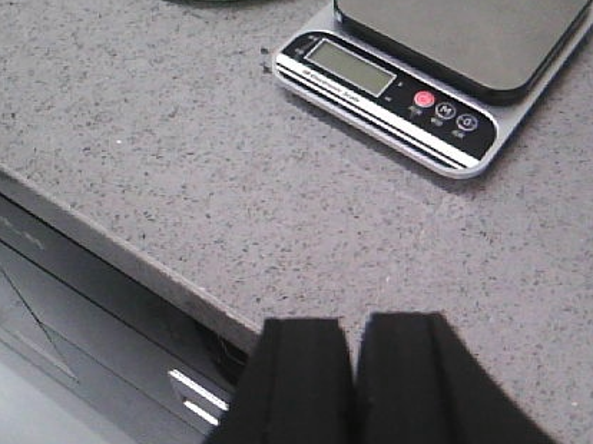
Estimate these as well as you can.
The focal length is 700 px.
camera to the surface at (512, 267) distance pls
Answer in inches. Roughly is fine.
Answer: Around 15 inches.
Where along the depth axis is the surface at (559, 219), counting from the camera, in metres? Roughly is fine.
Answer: Around 0.39 metres.
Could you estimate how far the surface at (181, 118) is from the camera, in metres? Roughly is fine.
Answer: Around 0.43 metres.
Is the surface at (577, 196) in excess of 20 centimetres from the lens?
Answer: Yes.
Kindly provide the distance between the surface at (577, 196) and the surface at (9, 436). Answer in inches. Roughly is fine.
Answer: Around 41 inches.
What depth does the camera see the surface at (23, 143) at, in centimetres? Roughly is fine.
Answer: Around 42 centimetres.
